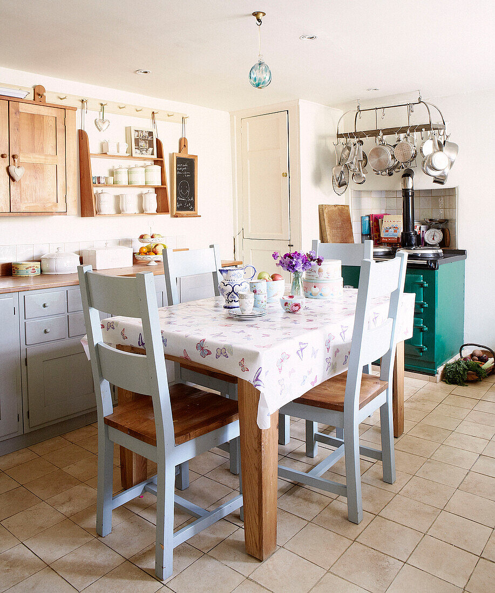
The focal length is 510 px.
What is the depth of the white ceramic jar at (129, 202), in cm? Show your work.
Edges: (128, 193), (128, 214)
Physical span: about 15.5 cm
Apparent span = 214 - 193 = 21 px
Distance from the camera = focal length * physical span / apparent span = 510 * 15.5 / 21 = 376.4 cm
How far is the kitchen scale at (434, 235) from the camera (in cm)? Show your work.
Edges: (441, 218), (441, 246)
Physical span: about 23.9 cm
Apparent span = 246 - 218 = 28 px
Distance from the camera = focal length * physical span / apparent span = 510 * 23.9 / 28 = 435.3 cm
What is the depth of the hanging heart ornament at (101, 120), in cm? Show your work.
Edges: (106, 105), (97, 130)
Physical span: about 19.2 cm
Apparent span = sqrt((106 - 97)^2 + (130 - 105)^2) = 27 px
Distance from the camera = focal length * physical span / apparent span = 510 * 19.2 / 27 = 362.7 cm
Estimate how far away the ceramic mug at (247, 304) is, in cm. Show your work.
Edges: (246, 291), (246, 314)
Physical span: about 9.5 cm
Apparent span = 314 - 291 = 23 px
Distance from the camera = focal length * physical span / apparent span = 510 * 9.5 / 23 = 210.7 cm
